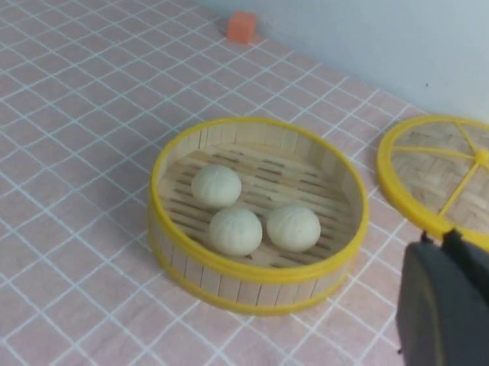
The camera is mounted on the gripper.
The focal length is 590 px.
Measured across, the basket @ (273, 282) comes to 21 centimetres.
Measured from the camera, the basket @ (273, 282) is 53 centimetres away.
